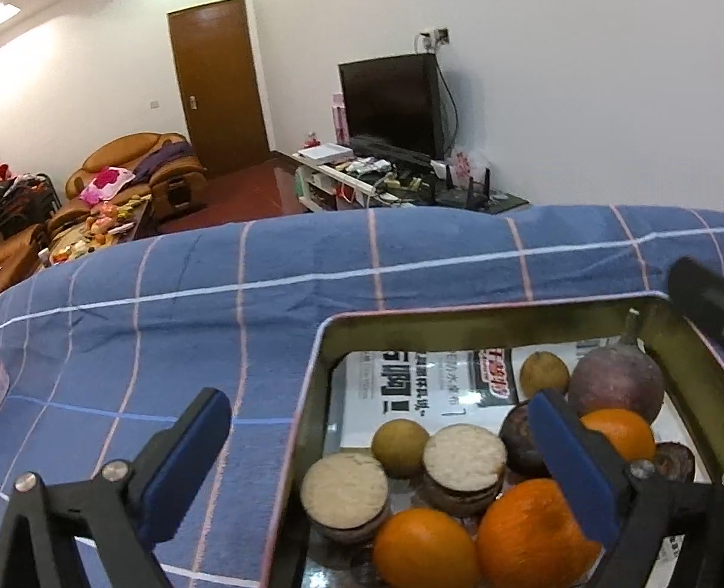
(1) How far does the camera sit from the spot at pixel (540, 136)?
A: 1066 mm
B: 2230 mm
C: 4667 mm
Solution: A
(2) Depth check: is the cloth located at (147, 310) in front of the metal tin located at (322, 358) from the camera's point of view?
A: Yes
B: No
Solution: B
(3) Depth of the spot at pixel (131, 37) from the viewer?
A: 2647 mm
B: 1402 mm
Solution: A
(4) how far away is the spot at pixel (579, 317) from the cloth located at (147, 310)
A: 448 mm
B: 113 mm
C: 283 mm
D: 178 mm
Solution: C
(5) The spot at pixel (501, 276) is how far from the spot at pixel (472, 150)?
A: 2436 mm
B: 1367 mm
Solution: B
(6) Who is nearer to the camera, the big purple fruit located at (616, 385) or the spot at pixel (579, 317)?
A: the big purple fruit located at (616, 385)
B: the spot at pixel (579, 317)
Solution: A
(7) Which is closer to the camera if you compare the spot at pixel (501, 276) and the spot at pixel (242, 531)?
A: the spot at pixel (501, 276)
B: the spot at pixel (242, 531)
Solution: B
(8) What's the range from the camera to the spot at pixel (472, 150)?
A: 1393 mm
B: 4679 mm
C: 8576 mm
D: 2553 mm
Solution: A
